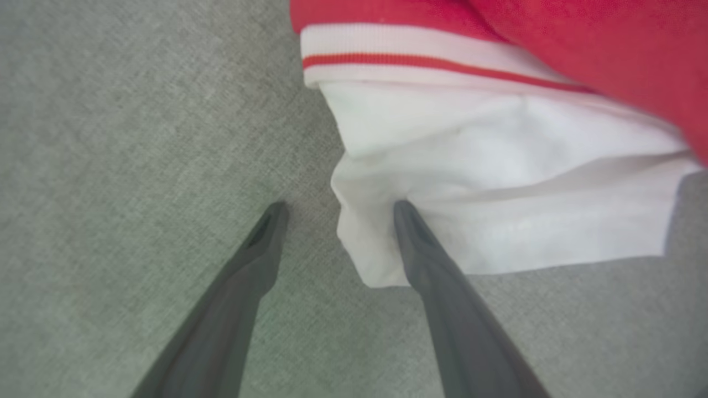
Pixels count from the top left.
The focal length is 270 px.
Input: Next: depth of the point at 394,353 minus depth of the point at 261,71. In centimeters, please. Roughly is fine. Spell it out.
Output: Two centimetres
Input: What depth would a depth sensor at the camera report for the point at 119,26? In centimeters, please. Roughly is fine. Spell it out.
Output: Nine centimetres
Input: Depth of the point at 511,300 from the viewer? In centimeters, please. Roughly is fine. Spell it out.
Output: Eleven centimetres
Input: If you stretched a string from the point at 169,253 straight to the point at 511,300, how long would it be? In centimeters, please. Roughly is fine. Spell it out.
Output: Fourteen centimetres
